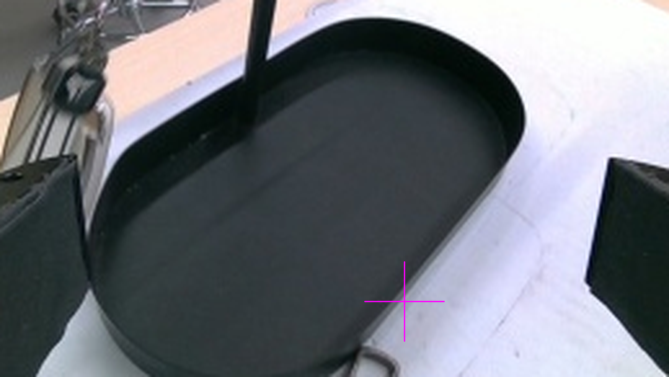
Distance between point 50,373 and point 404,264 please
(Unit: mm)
179 mm.

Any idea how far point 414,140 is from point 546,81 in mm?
138 mm.

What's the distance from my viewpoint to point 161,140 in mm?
307 mm.

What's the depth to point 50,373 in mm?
239 mm.

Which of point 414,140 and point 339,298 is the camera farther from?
Point 414,140.

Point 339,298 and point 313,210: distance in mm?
55 mm.

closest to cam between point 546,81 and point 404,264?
Point 404,264.

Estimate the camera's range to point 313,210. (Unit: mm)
319 mm.

